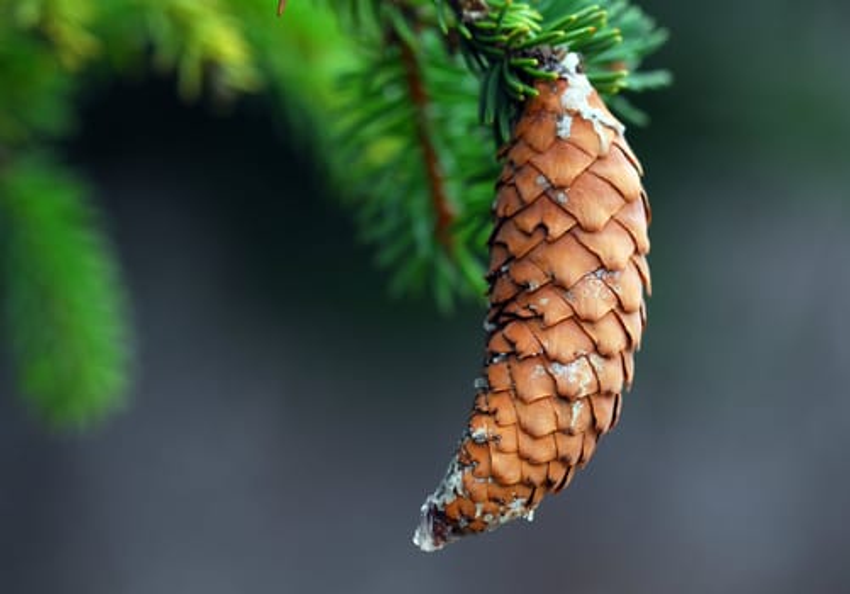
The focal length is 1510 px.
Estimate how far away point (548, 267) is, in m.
0.353
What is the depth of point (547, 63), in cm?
37.1
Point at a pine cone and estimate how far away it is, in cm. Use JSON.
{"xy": [550, 313], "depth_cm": 35.0}
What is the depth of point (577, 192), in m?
0.359
